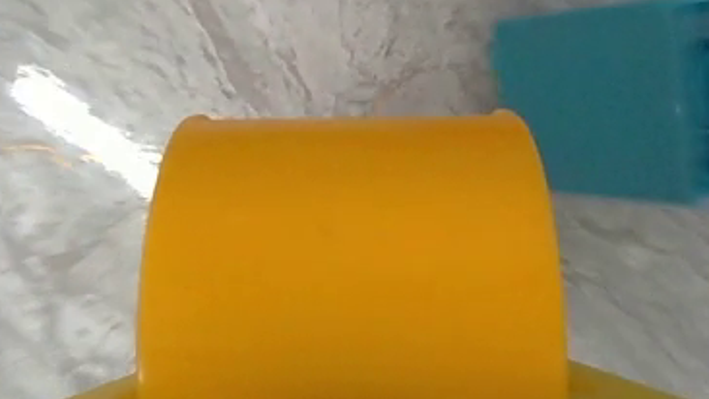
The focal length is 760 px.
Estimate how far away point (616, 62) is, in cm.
11.6
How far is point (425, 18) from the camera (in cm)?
15.2
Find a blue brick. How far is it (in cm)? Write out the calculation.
Pixel: (677, 99)
Edges: (655, 1), (675, 199)
Apparent size = √((675 − 655)² + (199 − 1)²) = 199 px
Real size ≈ 3.0 cm
Depth = focal length × real size ÷ apparent size = 760 × 3.0 ÷ 199 = 11.5 cm
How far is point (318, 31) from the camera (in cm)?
15.6
